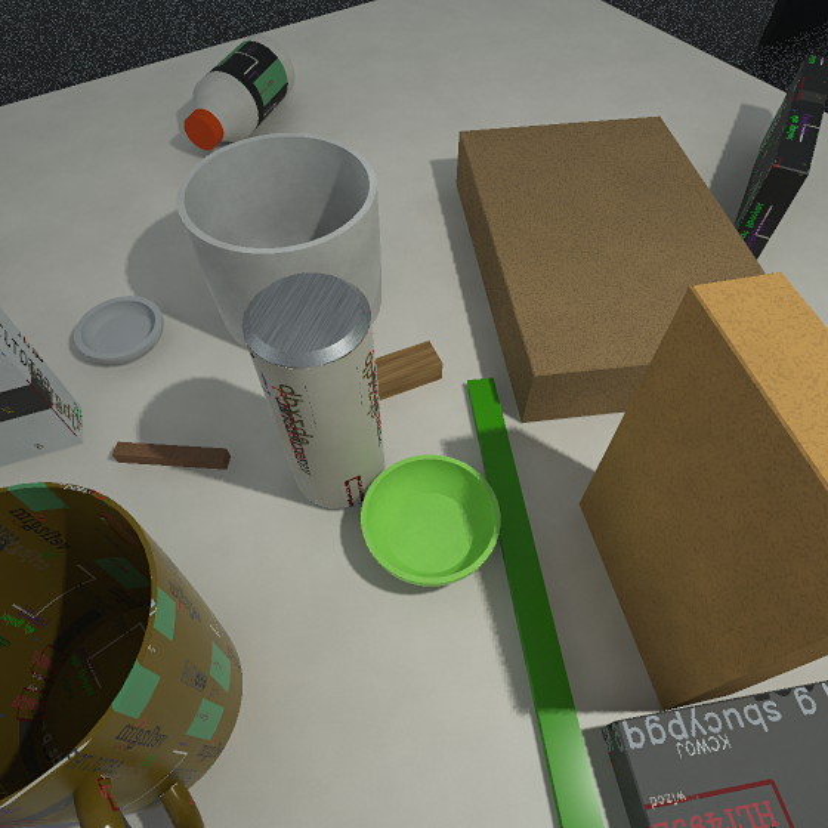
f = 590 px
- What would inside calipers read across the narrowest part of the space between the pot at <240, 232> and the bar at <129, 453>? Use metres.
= 0.08
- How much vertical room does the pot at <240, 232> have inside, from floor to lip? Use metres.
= 0.09
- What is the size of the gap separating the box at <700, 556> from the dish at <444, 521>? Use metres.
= 0.05
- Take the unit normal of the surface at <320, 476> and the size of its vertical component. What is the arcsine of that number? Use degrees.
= 0
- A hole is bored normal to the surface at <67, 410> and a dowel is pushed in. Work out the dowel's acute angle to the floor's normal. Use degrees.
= 90
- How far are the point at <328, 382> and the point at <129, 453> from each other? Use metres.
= 0.18
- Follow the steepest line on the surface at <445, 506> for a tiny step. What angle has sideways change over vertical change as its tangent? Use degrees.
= 89
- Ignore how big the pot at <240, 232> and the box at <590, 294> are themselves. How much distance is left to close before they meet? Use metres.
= 0.07
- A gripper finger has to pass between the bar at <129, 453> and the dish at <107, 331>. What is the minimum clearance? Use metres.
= 0.06
